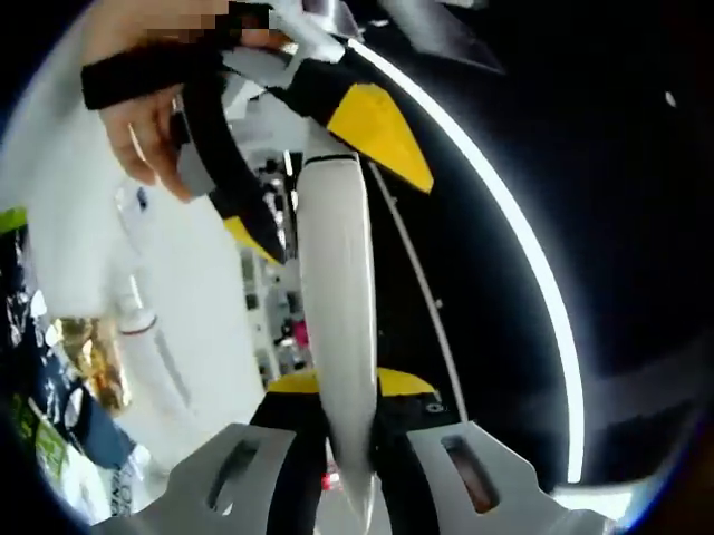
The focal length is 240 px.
the spot at (481, 232) depth value (millimeters) = 2104
nearer the camera, the spot at (433, 98) or the spot at (216, 416) = spot at (216, 416)
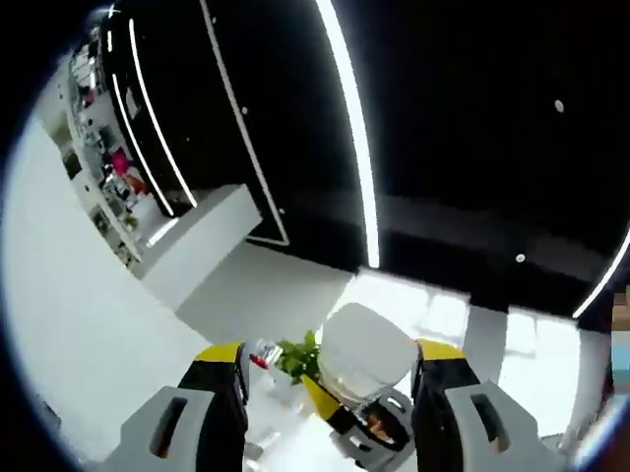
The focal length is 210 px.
the spot at (434, 228) depth value (millimeters) = 2150
nearer the camera, the spot at (214, 210) or the spot at (452, 330) = spot at (452, 330)
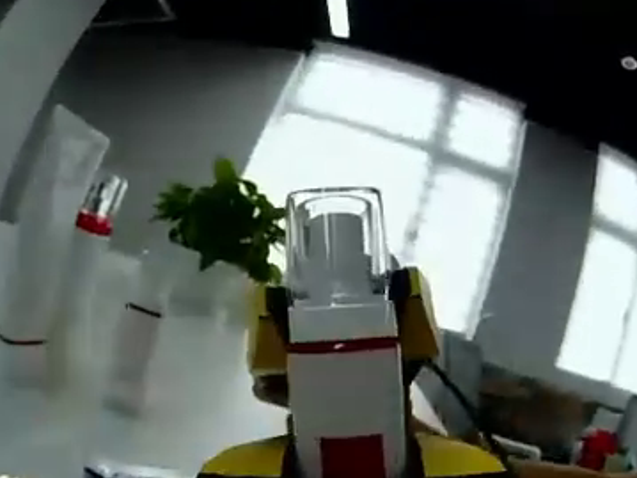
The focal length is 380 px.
the spot at (313, 452) depth value (millimeters) = 87
nearer the camera, the spot at (226, 80) or the spot at (472, 310) = spot at (472, 310)
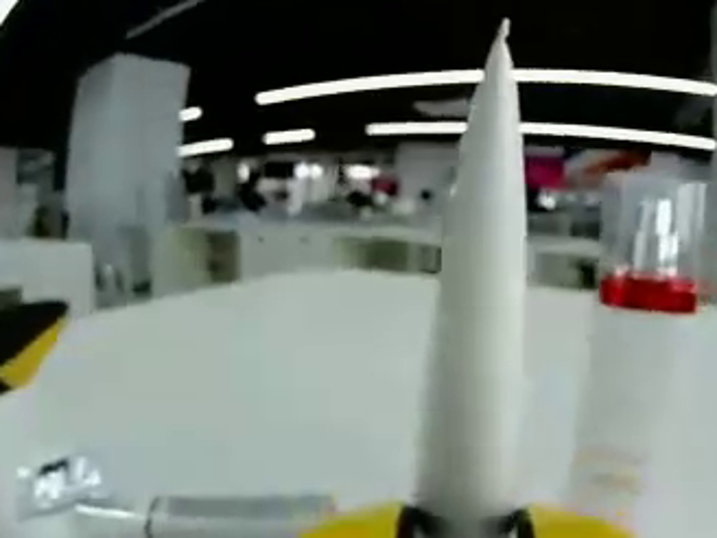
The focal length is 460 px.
the spot at (385, 403) depth value (millimeters) = 367
nearer the camera, the spot at (283, 241) or the spot at (162, 184) = spot at (283, 241)
